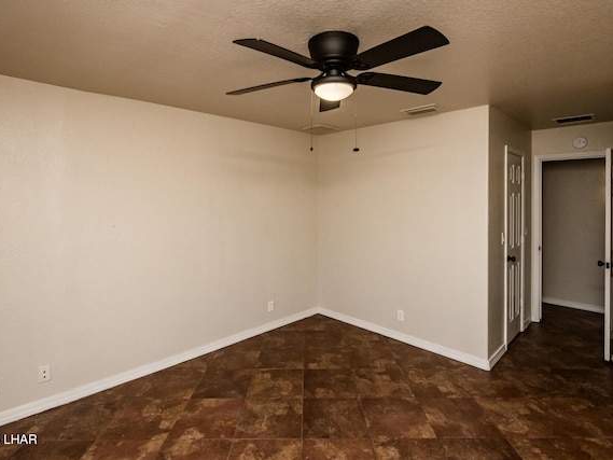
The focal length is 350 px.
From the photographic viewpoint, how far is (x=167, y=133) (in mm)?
3316

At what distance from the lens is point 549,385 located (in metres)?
3.03

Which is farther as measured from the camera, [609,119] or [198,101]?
[609,119]

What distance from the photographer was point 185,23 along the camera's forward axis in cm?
179

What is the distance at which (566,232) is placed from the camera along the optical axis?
5362 millimetres

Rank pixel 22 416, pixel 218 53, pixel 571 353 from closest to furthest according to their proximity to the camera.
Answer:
pixel 218 53 < pixel 22 416 < pixel 571 353

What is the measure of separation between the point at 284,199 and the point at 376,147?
50.1 inches

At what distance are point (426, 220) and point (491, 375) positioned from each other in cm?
158

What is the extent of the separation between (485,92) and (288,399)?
2.95 metres

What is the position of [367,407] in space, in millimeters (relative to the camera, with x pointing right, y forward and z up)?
(468, 2707, -1356)

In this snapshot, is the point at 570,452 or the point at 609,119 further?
the point at 609,119

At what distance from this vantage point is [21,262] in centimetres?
257

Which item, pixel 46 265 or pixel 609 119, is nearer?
pixel 46 265

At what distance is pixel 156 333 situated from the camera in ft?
10.9

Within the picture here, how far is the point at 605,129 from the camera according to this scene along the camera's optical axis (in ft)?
13.3

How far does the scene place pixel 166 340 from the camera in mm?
3394

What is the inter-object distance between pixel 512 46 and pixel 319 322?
3565 millimetres

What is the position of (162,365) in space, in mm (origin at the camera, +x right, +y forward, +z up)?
(-1365, 3345, -1283)

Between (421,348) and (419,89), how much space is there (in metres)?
2.87

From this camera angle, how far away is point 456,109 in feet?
11.2

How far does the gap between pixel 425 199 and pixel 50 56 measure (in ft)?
10.9

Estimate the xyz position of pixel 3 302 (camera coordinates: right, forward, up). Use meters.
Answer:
(-2.15, 2.51, -0.51)

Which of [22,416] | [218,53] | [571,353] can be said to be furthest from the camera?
[571,353]
